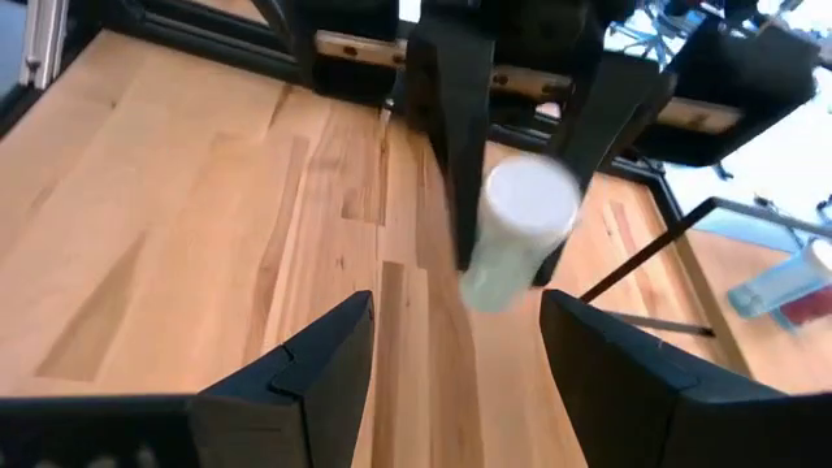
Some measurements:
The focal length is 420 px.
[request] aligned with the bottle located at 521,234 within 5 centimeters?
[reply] yep
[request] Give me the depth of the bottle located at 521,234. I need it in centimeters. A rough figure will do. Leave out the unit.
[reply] 11
